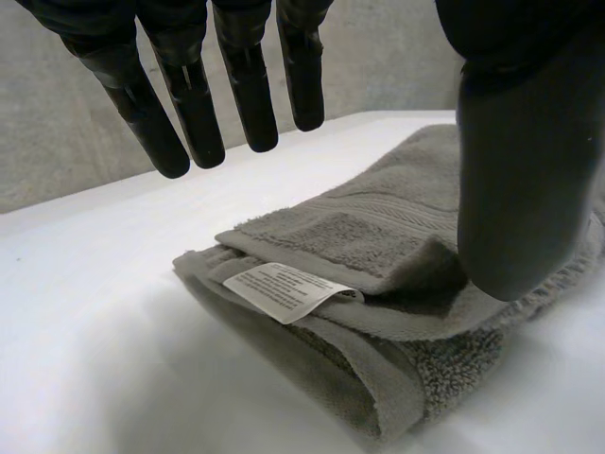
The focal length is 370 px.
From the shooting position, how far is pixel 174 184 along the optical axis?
546mm

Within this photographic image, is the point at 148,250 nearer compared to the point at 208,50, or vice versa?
the point at 148,250

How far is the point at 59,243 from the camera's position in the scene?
38.6 cm

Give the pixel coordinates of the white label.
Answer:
[282,292]

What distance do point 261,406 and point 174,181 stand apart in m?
0.475

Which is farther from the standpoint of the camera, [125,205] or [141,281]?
[125,205]

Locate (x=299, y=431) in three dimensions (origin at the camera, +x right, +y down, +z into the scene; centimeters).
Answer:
(-0.2, 7.6, 13.9)

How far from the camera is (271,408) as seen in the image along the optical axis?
5.94 inches

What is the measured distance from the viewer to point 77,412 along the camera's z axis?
0.540 ft

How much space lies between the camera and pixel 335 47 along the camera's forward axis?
883 mm

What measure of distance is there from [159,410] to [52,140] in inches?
22.56

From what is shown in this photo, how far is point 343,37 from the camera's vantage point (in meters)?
0.890

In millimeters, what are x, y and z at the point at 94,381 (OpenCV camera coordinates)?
(-103, 75, 182)

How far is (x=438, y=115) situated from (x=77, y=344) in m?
0.736

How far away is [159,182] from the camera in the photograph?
583mm

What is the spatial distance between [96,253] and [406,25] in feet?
3.335

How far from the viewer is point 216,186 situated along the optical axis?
50.0 cm

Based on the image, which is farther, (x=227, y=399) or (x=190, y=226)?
(x=190, y=226)
